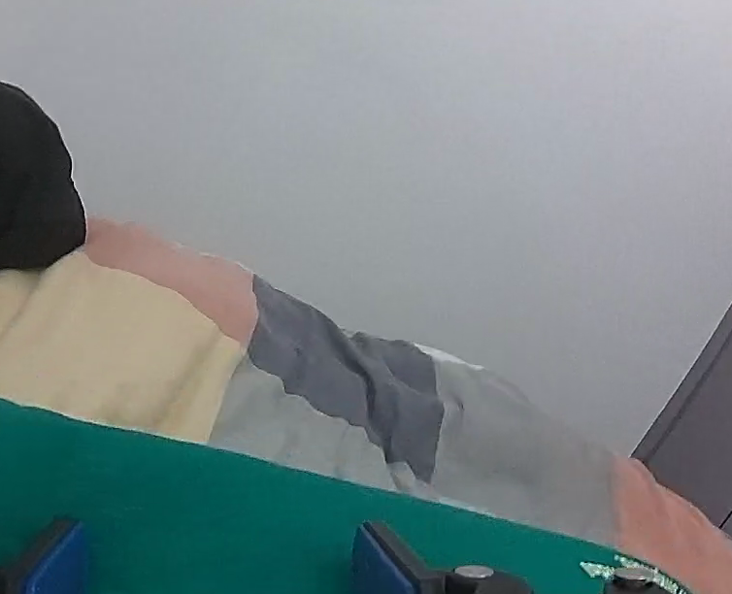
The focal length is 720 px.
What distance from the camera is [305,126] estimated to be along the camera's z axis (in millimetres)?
1446

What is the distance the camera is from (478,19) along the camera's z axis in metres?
1.439

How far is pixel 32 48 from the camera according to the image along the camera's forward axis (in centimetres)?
127.2

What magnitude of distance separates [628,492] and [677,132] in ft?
4.276

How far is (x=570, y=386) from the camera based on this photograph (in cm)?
176.2

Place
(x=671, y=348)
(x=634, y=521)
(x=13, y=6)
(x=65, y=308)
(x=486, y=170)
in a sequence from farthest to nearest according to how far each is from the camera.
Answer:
(x=671, y=348) > (x=486, y=170) > (x=13, y=6) > (x=634, y=521) > (x=65, y=308)

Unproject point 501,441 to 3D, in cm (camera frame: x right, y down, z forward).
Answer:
(9.9, 10.0, 50.9)

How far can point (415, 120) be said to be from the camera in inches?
58.49

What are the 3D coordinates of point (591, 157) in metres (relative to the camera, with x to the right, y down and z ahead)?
(0.519, -0.320, 1.578)

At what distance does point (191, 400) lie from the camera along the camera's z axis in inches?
14.93

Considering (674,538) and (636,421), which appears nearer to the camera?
(674,538)

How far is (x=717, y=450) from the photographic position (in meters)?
1.617

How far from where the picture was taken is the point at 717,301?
5.777 ft

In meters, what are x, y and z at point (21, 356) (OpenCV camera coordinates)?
(-0.161, 0.026, 0.313)

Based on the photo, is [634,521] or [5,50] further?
[5,50]

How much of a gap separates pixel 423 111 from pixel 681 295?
2.673 ft

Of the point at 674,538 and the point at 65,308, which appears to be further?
the point at 674,538

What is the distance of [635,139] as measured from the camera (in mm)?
1581

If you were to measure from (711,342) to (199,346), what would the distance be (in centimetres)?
172.6

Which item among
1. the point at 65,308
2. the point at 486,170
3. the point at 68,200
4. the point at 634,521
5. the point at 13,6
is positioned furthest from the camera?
the point at 486,170

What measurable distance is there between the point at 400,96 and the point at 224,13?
391 mm

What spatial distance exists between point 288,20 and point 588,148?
0.709 metres

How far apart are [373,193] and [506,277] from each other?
365 millimetres
